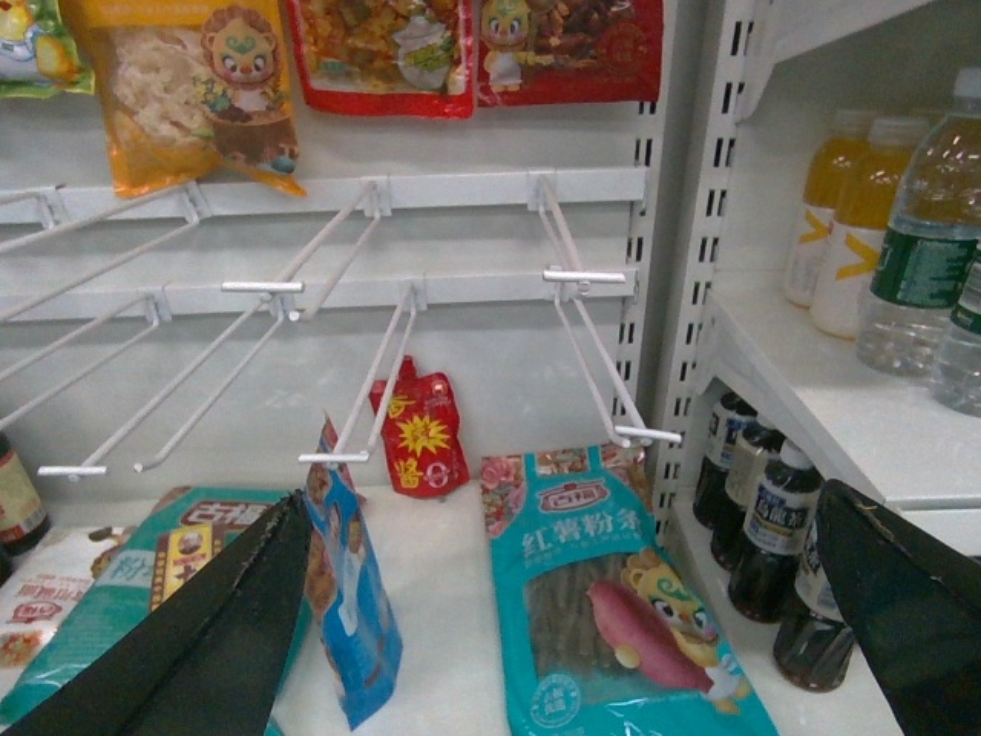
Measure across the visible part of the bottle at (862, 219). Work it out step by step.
Actual span ≈ 17.8 cm
Edge pixels: (824, 330), (899, 117)
Apparent span = √((899 - 824)² + (330 - 117)²) = 226 px
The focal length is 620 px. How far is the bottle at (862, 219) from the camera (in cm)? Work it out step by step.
Depth = focal length × actual span / apparent span = 620 × 17.8 / 226 = 48.8 cm
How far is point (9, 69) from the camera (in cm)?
45.0
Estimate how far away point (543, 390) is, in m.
0.71
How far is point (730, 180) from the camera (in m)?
0.60
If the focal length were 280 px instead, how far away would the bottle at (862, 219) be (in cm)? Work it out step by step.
Depth = focal length × actual span / apparent span = 280 × 17.8 / 226 = 22.1 cm
